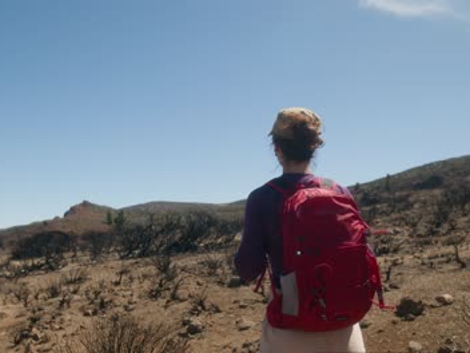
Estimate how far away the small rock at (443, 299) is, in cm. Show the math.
Opposite edges: (435, 300), (454, 298)
Physical span ≈ 18.9 cm
Apparent span = sqrt((454 - 435)^2 + (300 - 298)^2) = 19 px
Focal length ≈ 500 px
Distance = focal length * physical span / apparent span = 500 * 18.9 / 19 = 497.4 cm
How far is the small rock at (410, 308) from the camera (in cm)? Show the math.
Opposite edges: (395, 308), (425, 308)
Physical span ≈ 29.2 cm
Apparent span = 425 - 395 = 30 px
Distance = focal length * physical span / apparent span = 500 * 29.2 / 30 = 486.7 cm
